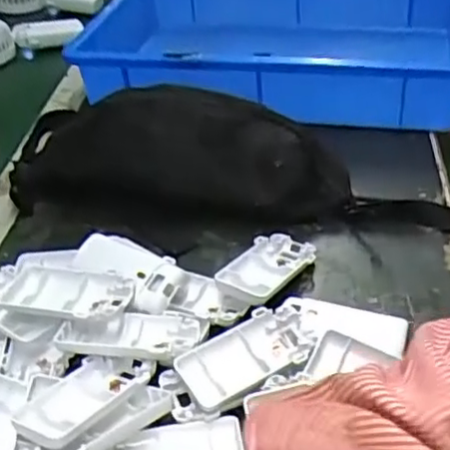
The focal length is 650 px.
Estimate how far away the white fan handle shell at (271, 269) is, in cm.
50.8
